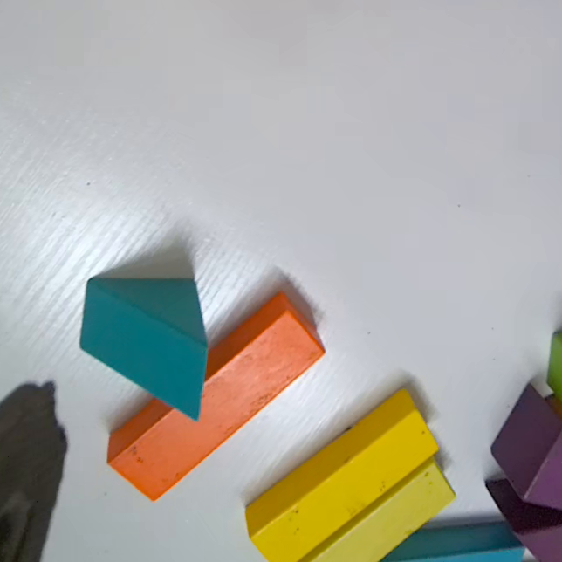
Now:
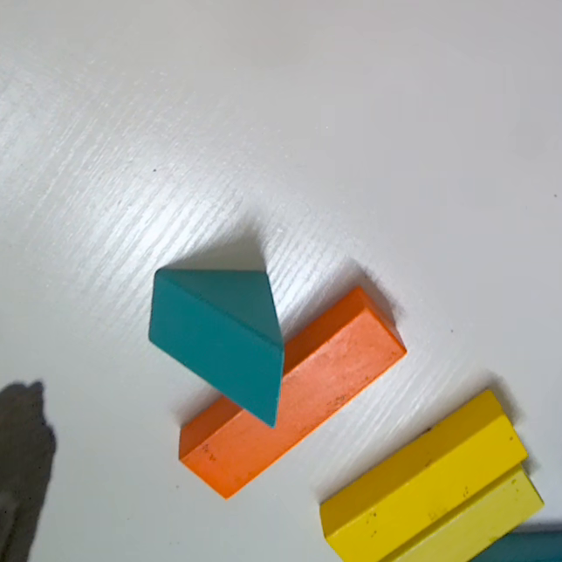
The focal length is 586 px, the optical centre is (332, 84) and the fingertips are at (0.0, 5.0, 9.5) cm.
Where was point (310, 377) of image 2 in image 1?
[234, 378]
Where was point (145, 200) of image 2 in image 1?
[79, 212]
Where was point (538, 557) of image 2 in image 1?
[451, 549]
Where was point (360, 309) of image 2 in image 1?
[282, 312]
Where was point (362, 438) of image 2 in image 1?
[286, 438]
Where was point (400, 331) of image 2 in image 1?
[320, 333]
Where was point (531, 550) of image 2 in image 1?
[445, 542]
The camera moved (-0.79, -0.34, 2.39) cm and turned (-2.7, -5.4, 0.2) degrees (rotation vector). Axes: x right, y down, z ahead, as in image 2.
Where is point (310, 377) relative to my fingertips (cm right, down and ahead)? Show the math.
In image 1: (234, 378)
Lens distortion: small
With the camera's turn undone = (234, 378) rotated by (2.7, 5.4, -0.2) degrees = (293, 341)
Parallax in y = 341 - 377 = -36 px
Pixels from centre = 341 - 84 = 257 px
Depth = (focal length · move down - pixels from centre · move ahead) / parallax = (586 · (-0.34) - 257 · 2.39) / (-36) = (-199.24 - 614.23) / (-36) = -813.47 / (-36) = 22.6 cm
Right of the camera ≈ -0.9 cm
Down from the camera ≈ 10.6 cm
From the fingertips = (right, down, depth) - fingertips = (-0.9, 10.6, 22.6) - (0.0, 5.0, 9.5) = (-0.9, 5.6, 13.1) cm
Between the fingers? no
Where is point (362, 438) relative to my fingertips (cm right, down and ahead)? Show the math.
In image 1: (286, 438)
Lens distortion: small
With the camera's turn undone = (286, 438) rotated by (2.7, 5.4, -0.2) degrees = (343, 400)
Parallax in y = 400 - 438 = -38 px
Pixels from centre = 400 - 84 = 316 px
Depth = (focal length · move down - pixels from centre · move ahead) / parallax = (586 · (-0.34) - 316 · 2.39) / (-38) = (-199.24 - 755.24) / (-38) = -954.48 / (-38) = 25.1 cm
Right of the camera ≈ 1.3 cm
Down from the camera ≈ 14.2 cm
From the fingertips = (right, down, depth) - fingertips = (1.3, 14.2, 25.1) - (0.0, 5.0, 9.5) = (1.3, 9.2, 15.6) cm
Between the fingers? no
